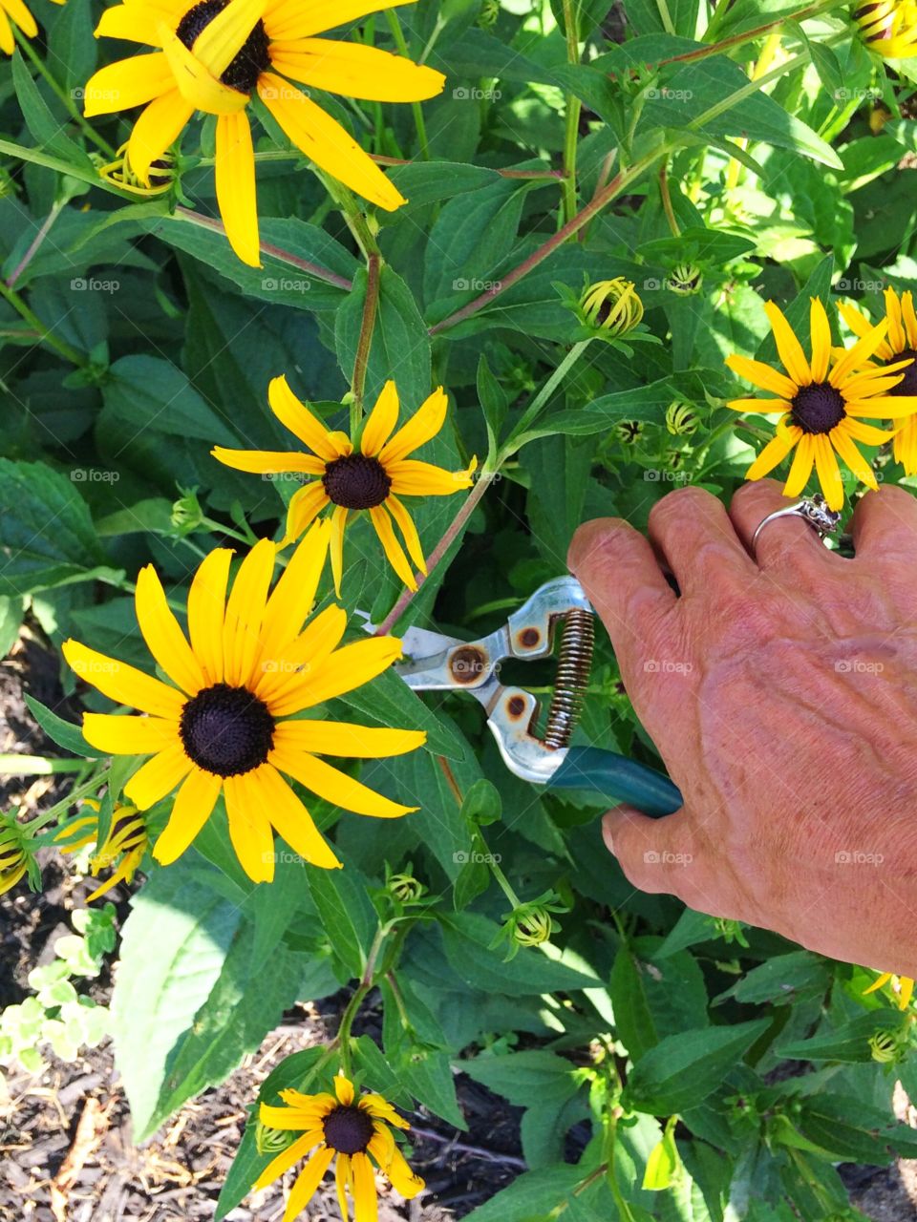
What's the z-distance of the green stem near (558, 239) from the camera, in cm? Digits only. 38.6
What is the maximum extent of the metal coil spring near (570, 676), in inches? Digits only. 1.5
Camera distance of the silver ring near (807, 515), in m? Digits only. 0.413
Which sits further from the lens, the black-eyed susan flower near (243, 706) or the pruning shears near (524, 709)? pruning shears
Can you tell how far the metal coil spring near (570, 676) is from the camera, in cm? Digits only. 39.1
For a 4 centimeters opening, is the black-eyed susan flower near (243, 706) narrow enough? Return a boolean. false
